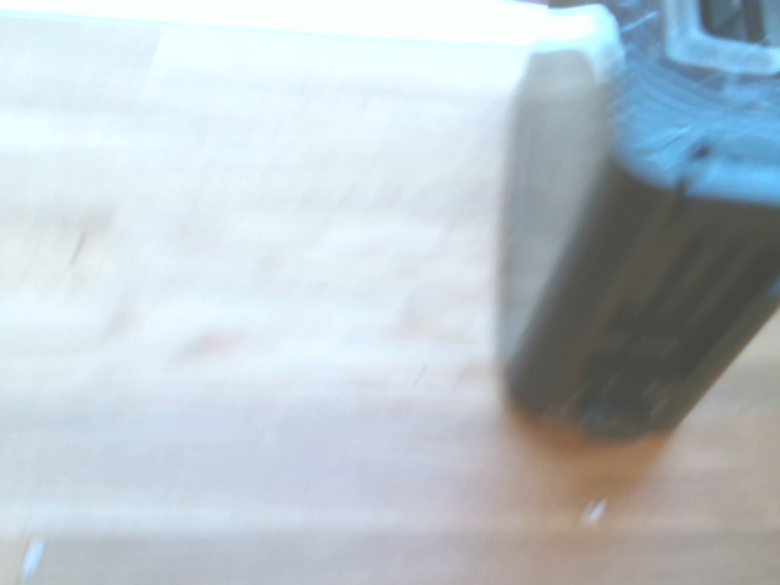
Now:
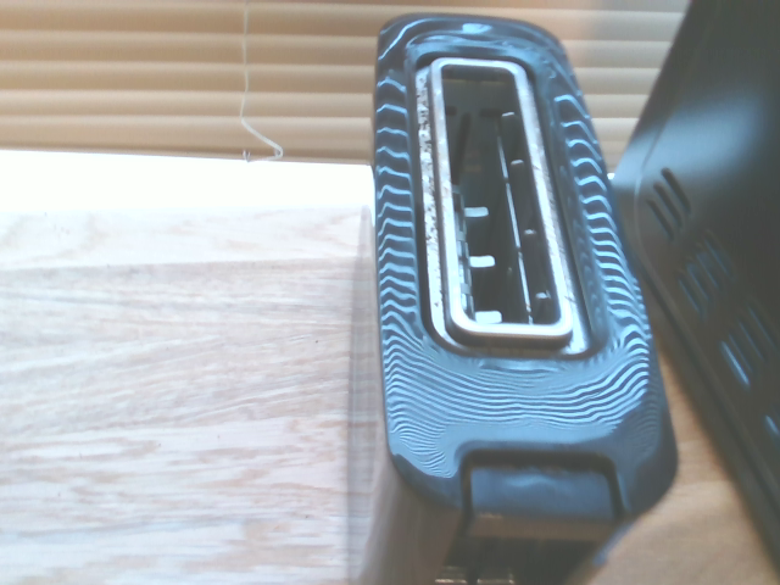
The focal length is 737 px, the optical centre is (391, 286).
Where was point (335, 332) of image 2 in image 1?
[484, 159]
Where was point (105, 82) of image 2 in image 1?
out of view
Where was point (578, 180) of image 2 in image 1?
out of view
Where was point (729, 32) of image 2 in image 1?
out of view
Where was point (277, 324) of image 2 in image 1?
[429, 149]
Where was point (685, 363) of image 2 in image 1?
out of view
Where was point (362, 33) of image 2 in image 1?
out of view
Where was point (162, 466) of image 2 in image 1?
[327, 255]
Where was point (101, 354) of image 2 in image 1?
[270, 160]
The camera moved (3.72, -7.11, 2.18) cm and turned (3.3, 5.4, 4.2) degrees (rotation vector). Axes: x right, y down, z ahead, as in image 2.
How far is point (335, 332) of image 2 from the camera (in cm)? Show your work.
Same point in image 1: (484, 159)
Lens distortion: small
With the camera's turn undone = (484, 159) rotated by (-3.3, -5.4, -4.2) degrees = (406, 199)
Parallax in y = 199 - 332 = -133 px
Pixels from centre = 199 - 286 = -87 px
Depth = (focal length * move down - pixels from centre * move ahead) / parallax = (737 * (-7.11) - (-87) * 2.18) / (-133) = (-5240.07 - (-189.66)) / (-133) = -5050.41 / (-133) = 38.0 cm
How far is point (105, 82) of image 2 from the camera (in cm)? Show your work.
Same point in image 1: out of view, so can't triangulate
Depth by eye ≈ 44.7 cm
